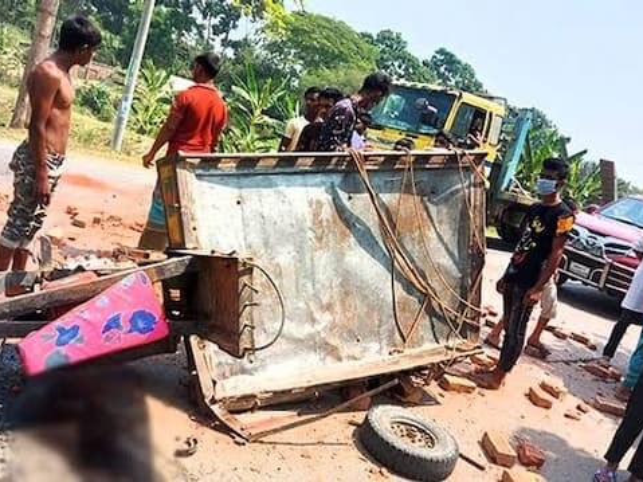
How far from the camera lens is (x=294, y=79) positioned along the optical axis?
42953mm

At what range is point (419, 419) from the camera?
4.26 meters

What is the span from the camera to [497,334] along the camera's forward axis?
254 inches

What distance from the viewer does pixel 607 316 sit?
392 inches

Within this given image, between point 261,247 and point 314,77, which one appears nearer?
point 261,247

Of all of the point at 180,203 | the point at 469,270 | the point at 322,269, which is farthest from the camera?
the point at 469,270

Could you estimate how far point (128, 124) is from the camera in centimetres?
1665

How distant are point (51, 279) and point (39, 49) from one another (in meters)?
8.65

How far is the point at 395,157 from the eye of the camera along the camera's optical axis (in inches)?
183

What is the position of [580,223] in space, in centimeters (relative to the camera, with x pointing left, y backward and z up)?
(-376, -1022, 25)

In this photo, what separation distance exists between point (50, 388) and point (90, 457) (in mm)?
153

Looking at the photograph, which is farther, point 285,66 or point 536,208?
point 285,66

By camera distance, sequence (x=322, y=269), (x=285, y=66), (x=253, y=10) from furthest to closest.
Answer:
(x=285, y=66)
(x=253, y=10)
(x=322, y=269)

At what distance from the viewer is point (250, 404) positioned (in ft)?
12.8

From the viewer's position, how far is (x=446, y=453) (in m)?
3.97

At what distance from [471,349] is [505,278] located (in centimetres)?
63

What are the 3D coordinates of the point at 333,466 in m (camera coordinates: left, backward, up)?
(-0.06, -3.76, -1.20)

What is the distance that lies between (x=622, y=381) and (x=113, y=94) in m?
21.4

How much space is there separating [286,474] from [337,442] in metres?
0.53

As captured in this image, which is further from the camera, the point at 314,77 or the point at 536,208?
the point at 314,77

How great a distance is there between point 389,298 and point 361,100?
1766mm

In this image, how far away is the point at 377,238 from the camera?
457 cm

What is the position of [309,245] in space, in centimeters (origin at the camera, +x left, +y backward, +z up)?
(7, -422, -2)
